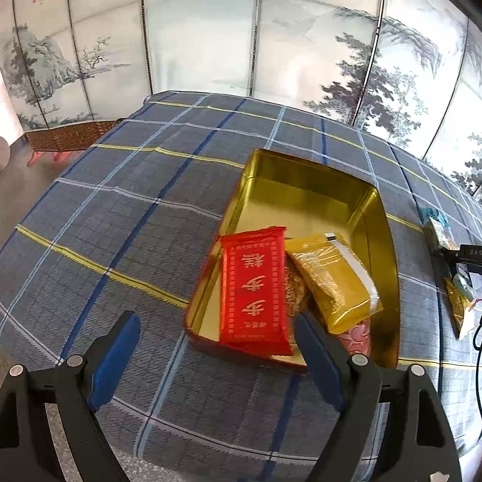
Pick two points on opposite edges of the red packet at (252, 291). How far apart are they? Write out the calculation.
Real span ≈ 5.1 cm
Endpoints: (221, 294), (283, 290)
Span in pixels = √((283 - 221)² + (294 - 290)²) = 62 px
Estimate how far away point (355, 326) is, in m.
0.15
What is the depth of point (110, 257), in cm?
23.0
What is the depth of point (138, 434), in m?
0.14
